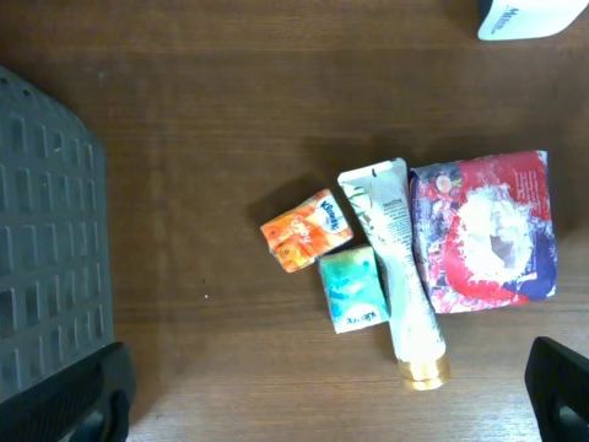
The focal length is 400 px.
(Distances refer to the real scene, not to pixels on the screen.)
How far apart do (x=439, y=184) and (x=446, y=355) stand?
0.159 metres

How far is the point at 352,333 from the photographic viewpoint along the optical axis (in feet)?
1.312

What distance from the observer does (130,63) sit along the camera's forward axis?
1.340 feet

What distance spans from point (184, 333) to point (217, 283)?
61 mm

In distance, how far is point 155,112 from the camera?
0.408 metres

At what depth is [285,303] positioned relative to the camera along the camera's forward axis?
0.404 m

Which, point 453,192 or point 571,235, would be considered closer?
point 453,192

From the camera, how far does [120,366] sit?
0.094 m

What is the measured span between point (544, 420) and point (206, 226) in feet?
1.168

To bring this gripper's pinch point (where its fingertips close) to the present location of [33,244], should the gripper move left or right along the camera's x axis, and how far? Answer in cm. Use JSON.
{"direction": "left", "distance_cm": 18.2}

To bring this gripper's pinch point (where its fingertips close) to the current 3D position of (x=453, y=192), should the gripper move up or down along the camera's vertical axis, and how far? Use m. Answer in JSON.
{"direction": "up", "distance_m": 0.059}

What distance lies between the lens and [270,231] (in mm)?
377

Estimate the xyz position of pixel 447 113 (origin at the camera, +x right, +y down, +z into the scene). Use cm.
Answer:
(15.5, -10.9, 38.9)

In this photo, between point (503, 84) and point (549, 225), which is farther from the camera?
point (503, 84)

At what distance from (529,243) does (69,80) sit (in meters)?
0.461

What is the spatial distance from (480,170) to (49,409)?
0.343 m

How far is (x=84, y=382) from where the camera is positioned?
8.1 centimetres

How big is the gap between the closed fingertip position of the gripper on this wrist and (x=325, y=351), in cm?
32.3

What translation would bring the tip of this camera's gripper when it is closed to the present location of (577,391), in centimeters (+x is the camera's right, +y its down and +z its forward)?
(4.6, -0.1, -2.4)

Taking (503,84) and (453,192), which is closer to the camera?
(453,192)

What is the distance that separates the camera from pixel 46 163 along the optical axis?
0.308 metres

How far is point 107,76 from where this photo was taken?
410 millimetres

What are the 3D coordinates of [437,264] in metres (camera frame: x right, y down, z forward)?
(0.126, 0.038, 0.340)

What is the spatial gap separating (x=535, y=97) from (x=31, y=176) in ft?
1.461

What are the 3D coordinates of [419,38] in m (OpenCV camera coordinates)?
(0.126, -0.184, 0.390)
